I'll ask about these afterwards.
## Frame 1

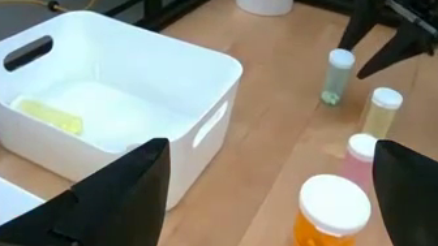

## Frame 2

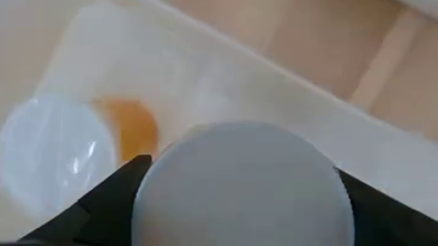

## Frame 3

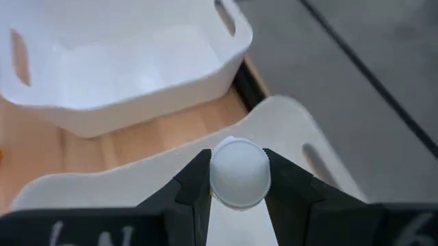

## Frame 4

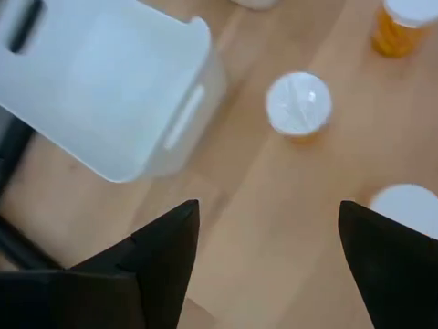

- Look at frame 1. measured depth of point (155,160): 9 cm
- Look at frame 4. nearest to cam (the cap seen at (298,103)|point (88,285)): Point (88,285)
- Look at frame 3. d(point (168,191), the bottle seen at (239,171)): 3 cm
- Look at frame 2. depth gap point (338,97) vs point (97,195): 11 cm
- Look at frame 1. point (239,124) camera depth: 43 cm
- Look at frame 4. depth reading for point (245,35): 29 cm
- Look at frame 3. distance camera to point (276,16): 138 cm
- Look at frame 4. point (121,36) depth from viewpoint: 32 cm
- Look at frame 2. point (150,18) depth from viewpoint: 19 cm
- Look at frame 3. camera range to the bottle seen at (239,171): 9 cm
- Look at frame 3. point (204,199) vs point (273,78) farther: Point (273,78)
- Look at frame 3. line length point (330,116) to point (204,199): 114 cm
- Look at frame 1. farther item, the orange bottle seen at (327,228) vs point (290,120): Point (290,120)
